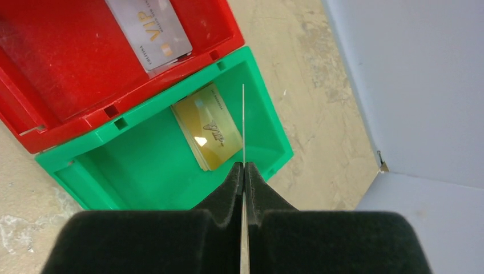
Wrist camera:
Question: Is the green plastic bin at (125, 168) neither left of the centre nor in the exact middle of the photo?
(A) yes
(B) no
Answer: B

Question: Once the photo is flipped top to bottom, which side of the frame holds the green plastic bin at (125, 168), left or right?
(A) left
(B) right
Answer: A

